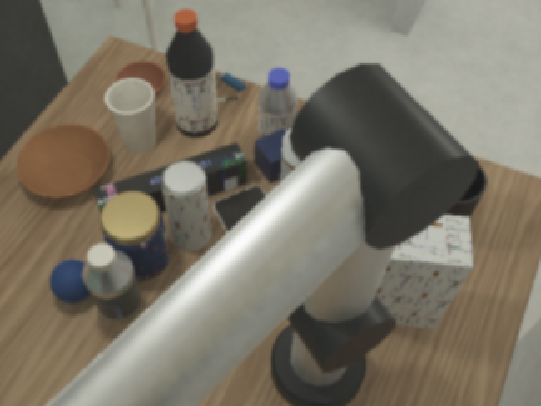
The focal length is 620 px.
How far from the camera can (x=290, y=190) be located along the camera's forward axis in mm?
385

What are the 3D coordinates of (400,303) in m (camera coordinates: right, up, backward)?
(0.150, -0.117, -0.732)

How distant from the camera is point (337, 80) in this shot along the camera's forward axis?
40.4cm

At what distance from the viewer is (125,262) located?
0.711 metres

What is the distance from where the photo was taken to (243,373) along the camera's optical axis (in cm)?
73.7

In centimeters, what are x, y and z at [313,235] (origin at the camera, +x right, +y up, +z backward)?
(2.5, -1.9, -37.1)

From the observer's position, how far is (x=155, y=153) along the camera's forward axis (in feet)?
3.044

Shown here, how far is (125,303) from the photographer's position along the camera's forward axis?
732mm

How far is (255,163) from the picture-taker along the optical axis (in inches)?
36.17

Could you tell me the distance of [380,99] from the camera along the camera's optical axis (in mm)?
394

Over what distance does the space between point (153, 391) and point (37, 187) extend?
0.608m

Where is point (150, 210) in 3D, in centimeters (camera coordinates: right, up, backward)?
(-14.6, -0.9, -74.3)

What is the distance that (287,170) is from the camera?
81.1cm
